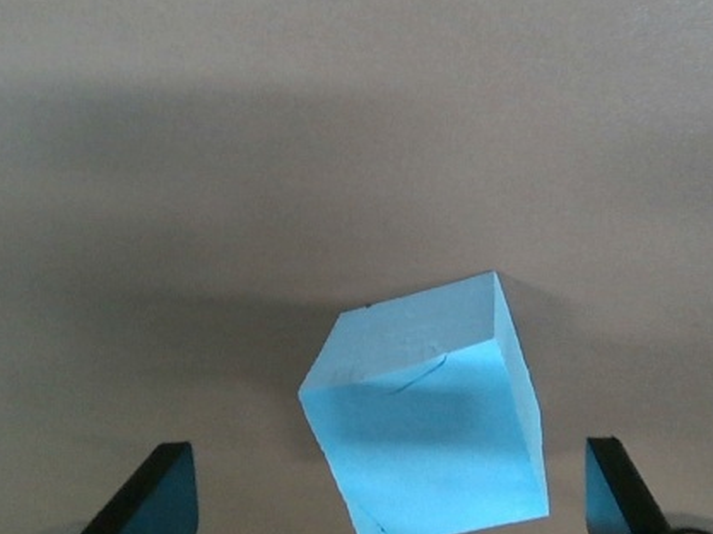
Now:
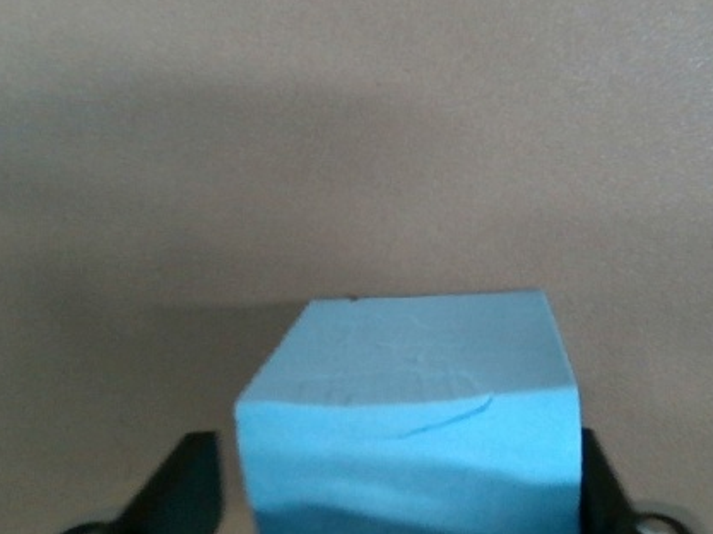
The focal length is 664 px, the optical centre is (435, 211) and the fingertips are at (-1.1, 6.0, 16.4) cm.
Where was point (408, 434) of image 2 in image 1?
[400, 390]
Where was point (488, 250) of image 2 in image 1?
[471, 243]
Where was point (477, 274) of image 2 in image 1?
[460, 266]
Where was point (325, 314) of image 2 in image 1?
[349, 321]
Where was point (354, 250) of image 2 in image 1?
[358, 257]
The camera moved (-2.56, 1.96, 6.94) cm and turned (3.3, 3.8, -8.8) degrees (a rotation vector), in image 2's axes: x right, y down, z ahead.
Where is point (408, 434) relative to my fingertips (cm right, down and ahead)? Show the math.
Match in image 1: (400, 390)
Lens distortion: small
Without the rotation = (400, 390) rotated by (-3.3, -3.8, 8.8) degrees = (324, 422)
Parallax in x = 324 - 408 = -84 px
Pixels from centre = 324 - 435 = -111 px
Depth = (focal length · move right - pixels from centre · move ahead) / parallax = (664 · (-2.56) - (-111) · 6.94) / (-84) = (-1699.84 - (-770.34)) / (-84) = -929.5 / (-84) = 11.1 cm
Right of the camera = (x - centre x) · depth / focal length = (408 - 435) · 11.1 / 664 = -0.5 cm
Down from the camera = (y - centre y) · depth / focal length = (434 - 211) · 11.1 / 664 = 3.7 cm
From the fingertips = (right, down, depth) - fingertips = (-0.5, 3.7, 11.1) - (-1.1, 6.0, 16.4) = (0.6, -2.3, -5.3) cm
Would closing now pinch that exact spot? no
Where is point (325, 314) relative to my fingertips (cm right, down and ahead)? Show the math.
Match in image 1: (349, 321)
Lens distortion: small
Without the rotation = (349, 321) rotated by (-3.3, -3.8, 8.8) degrees = (284, 344)
Parallax in x = 284 - 325 = -41 px
Pixels from centre = 284 - 435 = -151 px
Depth = (focal length · move right - pixels from centre · move ahead) / parallax = (664 · (-2.56) - (-151) · 6.94) / (-41) = (-1699.84 - (-1047.94)) / (-41) = -651.9 / (-41) = 15.9 cm
Right of the camera = (x - centre x) · depth / focal length = (325 - 435) · 15.9 / 664 = -2.6 cm
Down from the camera = (y - centre y) · depth / focal length = (314 - 211) · 15.9 / 664 = 2.5 cm
From the fingertips = (right, down, depth) - fingertips = (-2.6, 2.5, 15.9) - (-1.1, 6.0, 16.4) = (-1.5, -3.5, -0.5) cm
Would closing now pinch that exact spot? no
